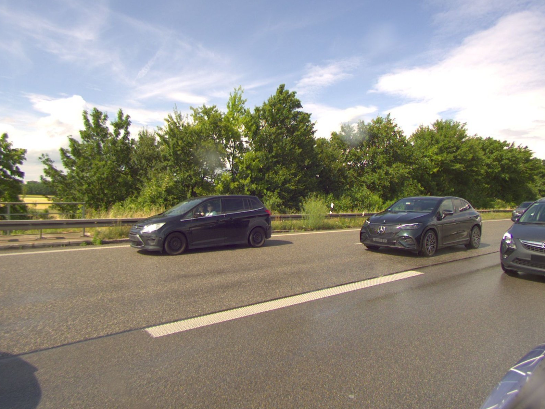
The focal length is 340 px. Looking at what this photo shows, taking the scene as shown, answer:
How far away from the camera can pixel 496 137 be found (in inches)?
1830

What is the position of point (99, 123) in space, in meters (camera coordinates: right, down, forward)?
(-10.26, -4.62, 19.35)

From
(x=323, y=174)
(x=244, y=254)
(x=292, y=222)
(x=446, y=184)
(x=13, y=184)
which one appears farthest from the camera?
(x=446, y=184)

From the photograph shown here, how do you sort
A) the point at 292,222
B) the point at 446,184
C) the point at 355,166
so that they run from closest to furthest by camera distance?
the point at 292,222 < the point at 355,166 < the point at 446,184

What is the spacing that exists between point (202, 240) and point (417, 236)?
18.9 ft

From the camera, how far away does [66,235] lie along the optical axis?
11.7 m

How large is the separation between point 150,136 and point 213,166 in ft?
13.9

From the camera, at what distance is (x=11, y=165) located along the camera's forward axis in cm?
1852

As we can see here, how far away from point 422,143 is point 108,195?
101 feet

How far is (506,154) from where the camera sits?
4374 centimetres

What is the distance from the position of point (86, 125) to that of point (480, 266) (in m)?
20.1

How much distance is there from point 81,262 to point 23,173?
605 inches

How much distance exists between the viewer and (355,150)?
31.6 meters

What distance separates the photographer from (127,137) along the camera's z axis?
66.2ft

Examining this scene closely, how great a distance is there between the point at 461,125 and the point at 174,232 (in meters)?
39.1

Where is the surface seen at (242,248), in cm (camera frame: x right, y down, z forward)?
(-89, 127, 1010)

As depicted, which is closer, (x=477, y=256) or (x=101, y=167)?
(x=477, y=256)

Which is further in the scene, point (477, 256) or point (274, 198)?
point (274, 198)

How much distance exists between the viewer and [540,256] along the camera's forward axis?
262 inches

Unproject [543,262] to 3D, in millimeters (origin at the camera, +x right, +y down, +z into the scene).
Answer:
(5018, 1042, 6707)

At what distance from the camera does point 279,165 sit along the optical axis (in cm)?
2207

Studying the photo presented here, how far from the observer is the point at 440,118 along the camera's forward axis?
38.7 metres

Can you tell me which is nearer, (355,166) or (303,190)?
(303,190)
